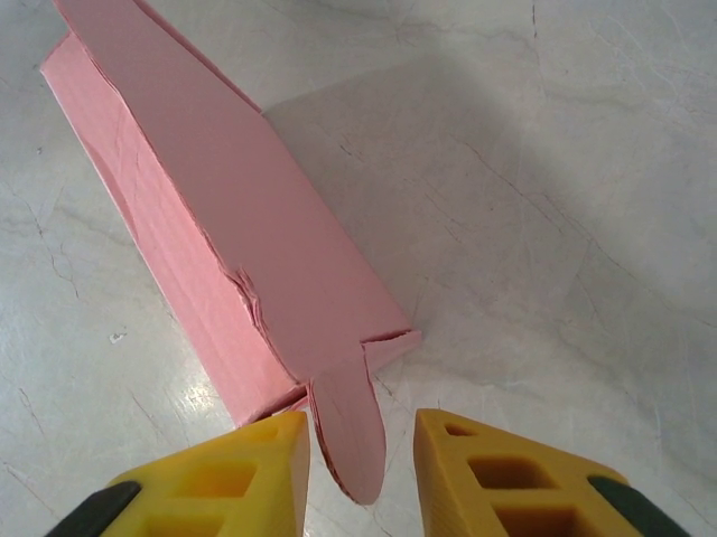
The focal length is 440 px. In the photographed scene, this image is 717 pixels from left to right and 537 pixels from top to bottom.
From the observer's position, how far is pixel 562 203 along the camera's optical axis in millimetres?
205

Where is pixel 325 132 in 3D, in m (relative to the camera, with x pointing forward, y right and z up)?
(0.237, -0.015, 0.074)

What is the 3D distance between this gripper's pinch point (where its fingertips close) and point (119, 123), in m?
0.12

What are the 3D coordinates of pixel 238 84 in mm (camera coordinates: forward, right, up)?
(254, -67, 108)

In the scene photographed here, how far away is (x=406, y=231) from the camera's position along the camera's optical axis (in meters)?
0.22

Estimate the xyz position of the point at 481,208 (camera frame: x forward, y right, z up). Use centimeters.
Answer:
(21.3, 6.2, 3.0)

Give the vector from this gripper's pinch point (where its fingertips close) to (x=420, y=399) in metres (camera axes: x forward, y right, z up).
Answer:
(0.116, 0.030, -0.027)

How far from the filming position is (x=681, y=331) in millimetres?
187

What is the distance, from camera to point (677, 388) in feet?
0.61

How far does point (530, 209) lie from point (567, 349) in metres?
0.07

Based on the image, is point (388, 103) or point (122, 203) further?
point (388, 103)

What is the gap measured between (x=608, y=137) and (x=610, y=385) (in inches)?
4.48

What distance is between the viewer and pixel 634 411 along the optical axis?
18.8 cm

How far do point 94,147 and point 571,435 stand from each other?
0.22 m

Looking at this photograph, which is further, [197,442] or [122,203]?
[197,442]

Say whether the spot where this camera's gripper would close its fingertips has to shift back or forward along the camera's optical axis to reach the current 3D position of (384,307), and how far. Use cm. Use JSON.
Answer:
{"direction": "forward", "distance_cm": 11.1}

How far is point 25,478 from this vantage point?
0.25 m

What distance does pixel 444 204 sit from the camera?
0.22 meters

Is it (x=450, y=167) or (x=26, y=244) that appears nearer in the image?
(x=450, y=167)

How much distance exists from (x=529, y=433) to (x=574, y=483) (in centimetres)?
14.9

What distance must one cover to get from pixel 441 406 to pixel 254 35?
0.23 meters

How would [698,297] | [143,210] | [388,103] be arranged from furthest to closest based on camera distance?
1. [388,103]
2. [698,297]
3. [143,210]

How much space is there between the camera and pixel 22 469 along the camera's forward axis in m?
0.26

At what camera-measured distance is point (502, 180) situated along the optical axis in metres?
0.21

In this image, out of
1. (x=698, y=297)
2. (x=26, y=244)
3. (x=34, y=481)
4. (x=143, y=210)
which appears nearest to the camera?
(x=143, y=210)

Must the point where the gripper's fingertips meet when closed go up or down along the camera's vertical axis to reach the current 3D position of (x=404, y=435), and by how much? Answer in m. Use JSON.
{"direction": "down", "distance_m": 0.044}

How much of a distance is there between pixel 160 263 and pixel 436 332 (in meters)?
0.13
